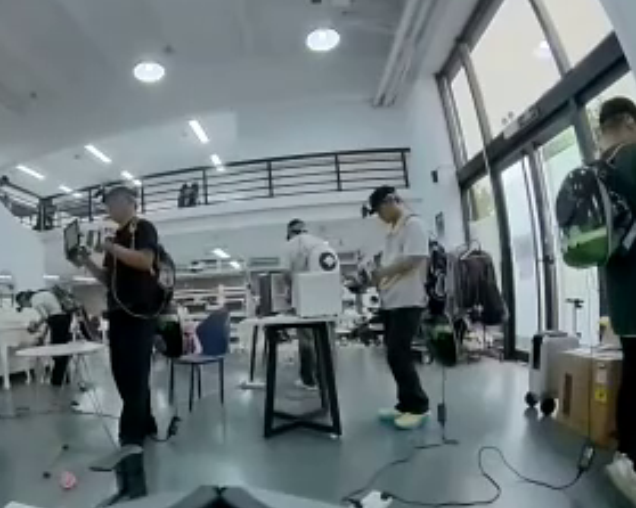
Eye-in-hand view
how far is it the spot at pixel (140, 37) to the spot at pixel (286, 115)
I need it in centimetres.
305

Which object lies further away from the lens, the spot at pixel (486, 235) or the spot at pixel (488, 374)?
spot at pixel (486, 235)

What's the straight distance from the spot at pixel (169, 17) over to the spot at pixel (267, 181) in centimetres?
332

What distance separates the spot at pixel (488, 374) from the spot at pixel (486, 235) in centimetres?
201

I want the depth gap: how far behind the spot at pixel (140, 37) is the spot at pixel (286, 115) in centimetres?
167

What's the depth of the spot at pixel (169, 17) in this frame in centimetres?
493

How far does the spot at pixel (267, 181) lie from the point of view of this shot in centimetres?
651

